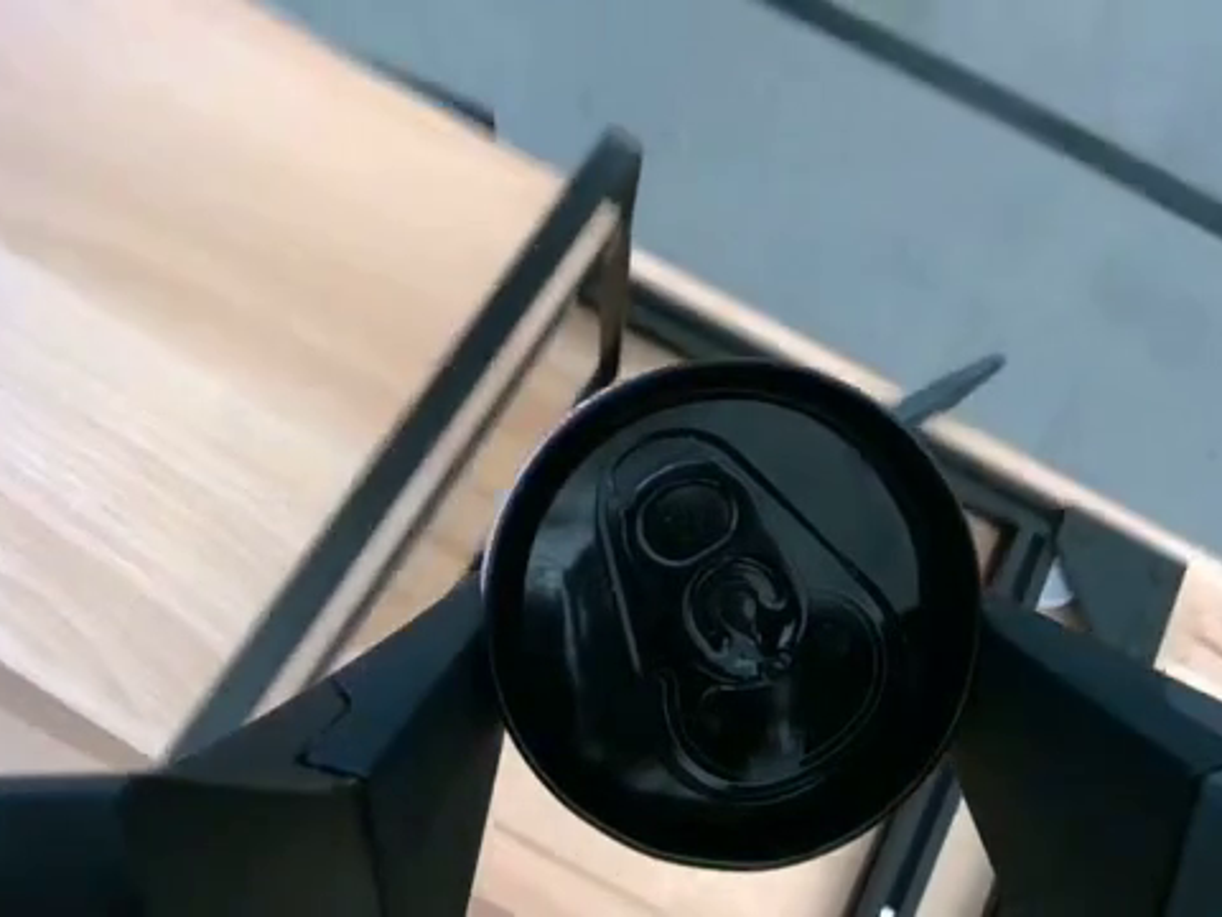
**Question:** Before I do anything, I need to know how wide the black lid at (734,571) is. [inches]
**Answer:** around 2.1 inches

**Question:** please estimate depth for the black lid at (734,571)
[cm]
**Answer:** around 9.1 centimeters

